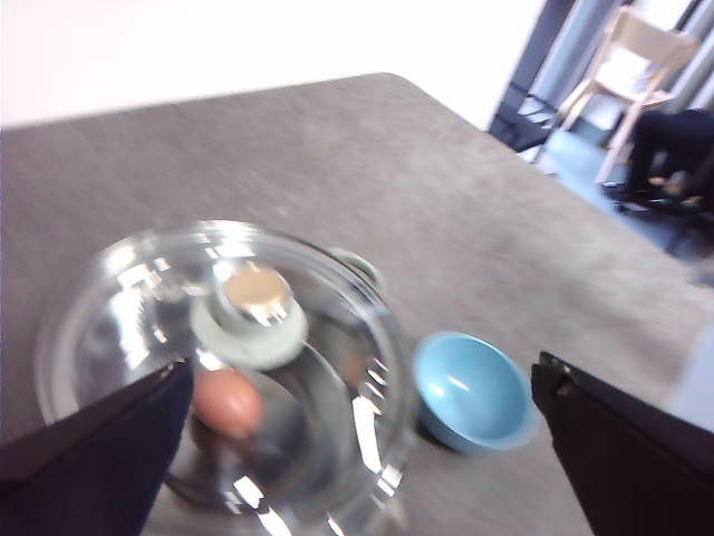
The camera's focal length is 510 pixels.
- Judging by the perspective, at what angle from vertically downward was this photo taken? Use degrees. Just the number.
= 48
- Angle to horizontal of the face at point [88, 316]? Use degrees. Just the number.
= 44
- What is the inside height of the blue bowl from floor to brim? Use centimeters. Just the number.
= 4.7
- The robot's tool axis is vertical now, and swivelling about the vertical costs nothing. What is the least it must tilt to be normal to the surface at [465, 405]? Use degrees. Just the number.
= 21
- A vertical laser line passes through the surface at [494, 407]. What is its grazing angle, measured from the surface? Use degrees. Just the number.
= 43
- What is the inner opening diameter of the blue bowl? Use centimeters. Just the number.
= 11.1
